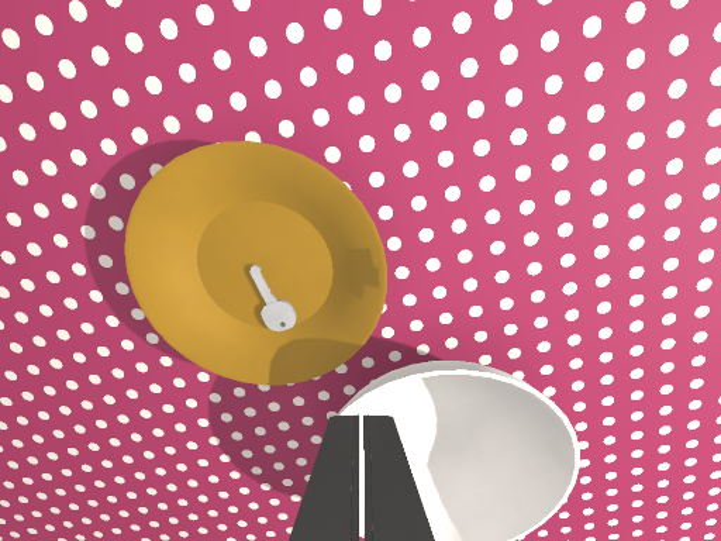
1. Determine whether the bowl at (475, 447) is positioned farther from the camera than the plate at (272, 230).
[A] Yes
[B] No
A
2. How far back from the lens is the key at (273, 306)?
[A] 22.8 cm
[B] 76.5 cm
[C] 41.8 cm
A
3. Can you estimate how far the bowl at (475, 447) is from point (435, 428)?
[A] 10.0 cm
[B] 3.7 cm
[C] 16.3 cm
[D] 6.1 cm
B
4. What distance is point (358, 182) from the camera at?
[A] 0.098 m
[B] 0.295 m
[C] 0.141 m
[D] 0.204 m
D
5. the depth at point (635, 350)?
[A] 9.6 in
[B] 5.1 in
A
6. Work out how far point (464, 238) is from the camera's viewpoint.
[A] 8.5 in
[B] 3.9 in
A
